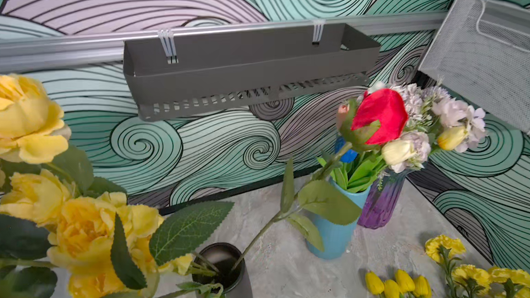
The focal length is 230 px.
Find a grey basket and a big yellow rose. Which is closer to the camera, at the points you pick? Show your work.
Grey basket: pixel (220, 71), depth ≈ 30.8 cm
Big yellow rose: pixel (5, 120), depth ≈ 13.4 cm
Comparison: 13.4 < 30.8
Closer: big yellow rose
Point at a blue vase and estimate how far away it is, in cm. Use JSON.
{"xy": [337, 235], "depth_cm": 48.3}
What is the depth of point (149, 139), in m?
0.52
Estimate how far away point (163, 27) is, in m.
0.39
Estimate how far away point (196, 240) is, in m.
0.14
